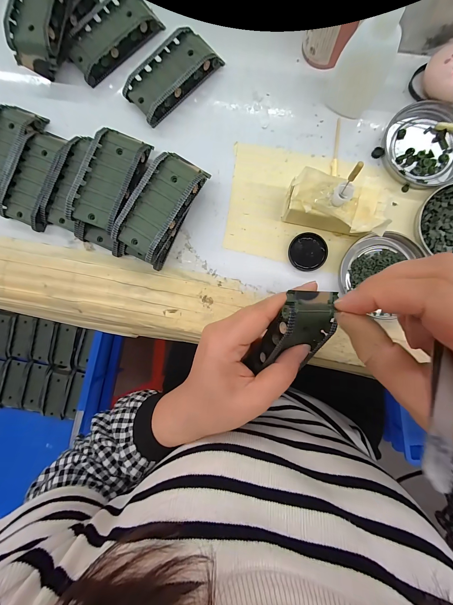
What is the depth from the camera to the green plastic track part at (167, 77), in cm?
24.6
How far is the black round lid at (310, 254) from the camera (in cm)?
23.9
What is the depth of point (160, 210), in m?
0.214
